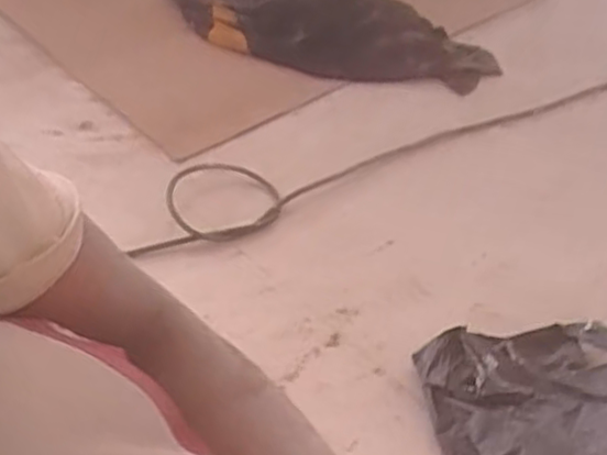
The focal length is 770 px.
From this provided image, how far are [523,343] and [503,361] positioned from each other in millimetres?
65

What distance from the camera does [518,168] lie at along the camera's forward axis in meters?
1.05

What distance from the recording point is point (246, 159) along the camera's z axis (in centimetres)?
100.5

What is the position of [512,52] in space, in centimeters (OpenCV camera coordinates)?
(32.1, -26.8, 120.8)

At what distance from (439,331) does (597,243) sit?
1.049ft

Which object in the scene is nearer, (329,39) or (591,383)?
(591,383)

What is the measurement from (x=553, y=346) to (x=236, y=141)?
0.48 metres

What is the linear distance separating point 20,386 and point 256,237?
0.70 m

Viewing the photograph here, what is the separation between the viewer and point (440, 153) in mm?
1048

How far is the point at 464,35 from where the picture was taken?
123.4cm

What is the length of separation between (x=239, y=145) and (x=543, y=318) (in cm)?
44.8

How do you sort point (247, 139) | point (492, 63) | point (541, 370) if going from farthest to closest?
point (492, 63)
point (247, 139)
point (541, 370)

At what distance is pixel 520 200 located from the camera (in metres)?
1.02

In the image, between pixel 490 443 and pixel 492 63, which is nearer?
pixel 490 443

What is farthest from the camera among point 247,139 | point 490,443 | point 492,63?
point 492,63

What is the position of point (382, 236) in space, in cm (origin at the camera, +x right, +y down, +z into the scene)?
(9.6, 1.2, 94.8)

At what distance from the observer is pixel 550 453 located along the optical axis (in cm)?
69.2

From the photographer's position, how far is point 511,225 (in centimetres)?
98.9

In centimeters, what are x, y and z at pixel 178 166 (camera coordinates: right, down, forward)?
(-16.7, -8.1, 102.3)

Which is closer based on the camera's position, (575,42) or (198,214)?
(198,214)

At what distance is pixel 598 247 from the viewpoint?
3.247 ft

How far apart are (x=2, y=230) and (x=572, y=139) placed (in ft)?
3.25

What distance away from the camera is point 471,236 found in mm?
966
